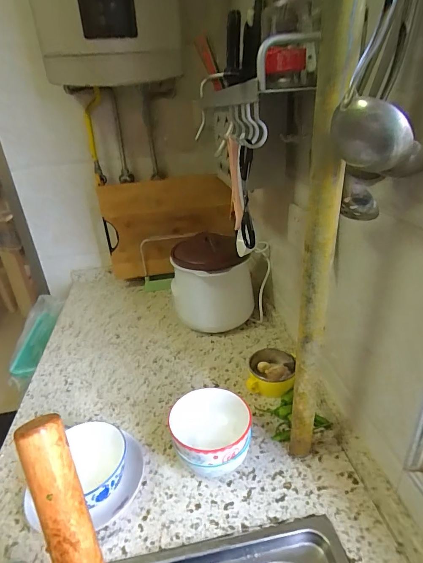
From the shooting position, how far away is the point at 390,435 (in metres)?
0.45

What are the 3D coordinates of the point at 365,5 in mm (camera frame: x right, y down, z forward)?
(118, -213, 261)

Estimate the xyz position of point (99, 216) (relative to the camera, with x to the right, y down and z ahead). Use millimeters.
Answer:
(-350, -202, 1059)

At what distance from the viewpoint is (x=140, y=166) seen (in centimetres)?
115.6

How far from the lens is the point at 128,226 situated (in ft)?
3.36

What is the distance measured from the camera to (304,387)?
0.47 metres

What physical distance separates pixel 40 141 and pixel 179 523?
38.56 inches

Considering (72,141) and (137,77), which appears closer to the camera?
(137,77)

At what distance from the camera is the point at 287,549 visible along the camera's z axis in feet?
1.45

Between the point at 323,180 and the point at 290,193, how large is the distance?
0.46 meters

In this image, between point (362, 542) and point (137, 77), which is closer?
point (362, 542)

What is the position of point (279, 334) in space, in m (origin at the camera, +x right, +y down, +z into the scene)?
(0.167, 0.130, 0.833)

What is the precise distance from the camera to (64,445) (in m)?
0.24

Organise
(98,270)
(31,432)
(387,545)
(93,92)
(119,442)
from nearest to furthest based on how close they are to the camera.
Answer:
(31,432) → (387,545) → (119,442) → (93,92) → (98,270)

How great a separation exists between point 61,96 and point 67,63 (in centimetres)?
8.5

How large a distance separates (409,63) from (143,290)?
910 millimetres

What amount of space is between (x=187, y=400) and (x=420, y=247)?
40.3 cm

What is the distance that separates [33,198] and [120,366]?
2.054 ft

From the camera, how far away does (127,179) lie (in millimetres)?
1019

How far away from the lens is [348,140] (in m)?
0.29

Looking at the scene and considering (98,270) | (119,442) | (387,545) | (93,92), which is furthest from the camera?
(98,270)

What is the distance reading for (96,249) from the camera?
1.14 metres

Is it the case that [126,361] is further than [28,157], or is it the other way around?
[28,157]
